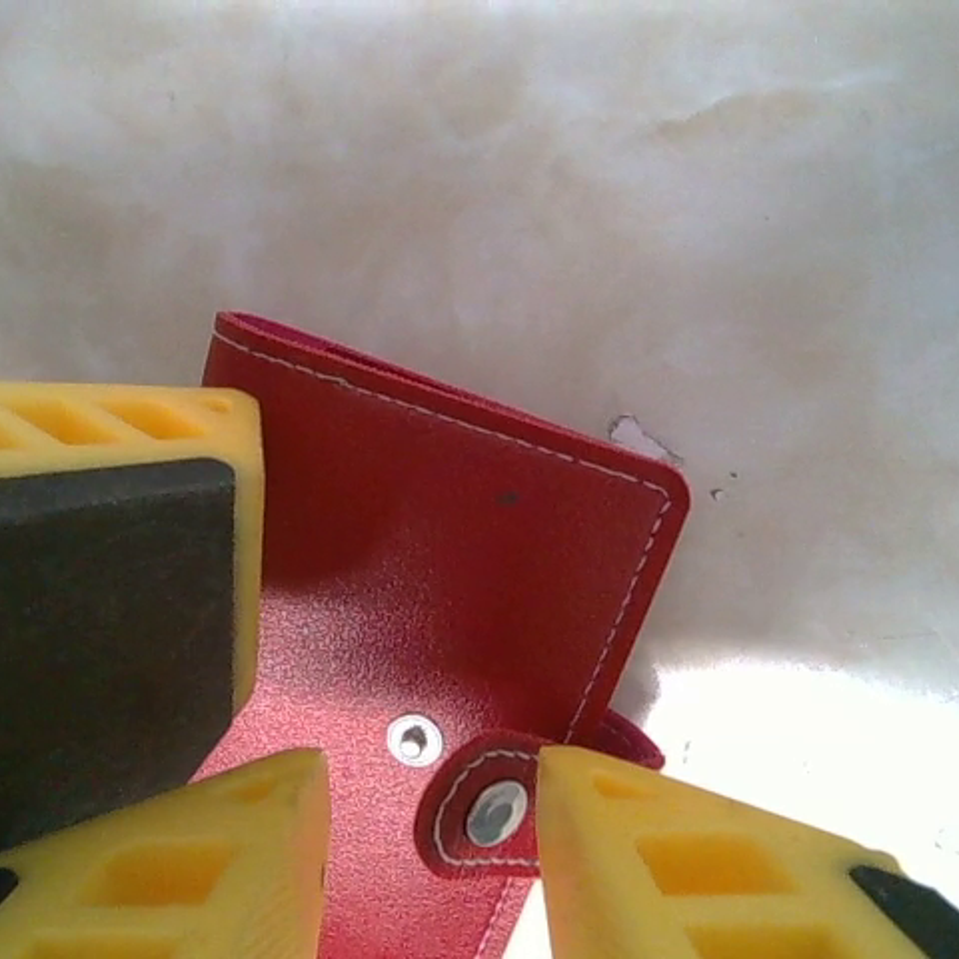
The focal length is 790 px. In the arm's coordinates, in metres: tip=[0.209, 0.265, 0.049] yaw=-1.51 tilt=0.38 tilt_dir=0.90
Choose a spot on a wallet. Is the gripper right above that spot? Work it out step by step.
Wallet: at (464, 550)
Spot straight below the gripper: (480, 693)
Gap right in the image ≈ -0.003 m
Gap up in the image ≈ 0.021 m
Image right, in the arm's axes = (cos(yaw), sin(yaw)) = (cos(-1.51), sin(-1.51)) = (0.061, -0.998)
Image up, in the arm's axes = (-sin(yaw), cos(yaw)) = (0.998, 0.061)
Move = gap right × image right + gap up × image up = -0.003 × (0.061, -0.998) + 0.021 × (0.998, 0.061) = (0.021, 0.004) m
New position = tip + move = (0.209, 0.265) + (0.021, 0.004) = (0.230, 0.269) m
Length of the move = √(0.021² + 0.004²) = 0.021 m
Lined up (within 0.02 m)? 0.021 ≥ 0.02, so no
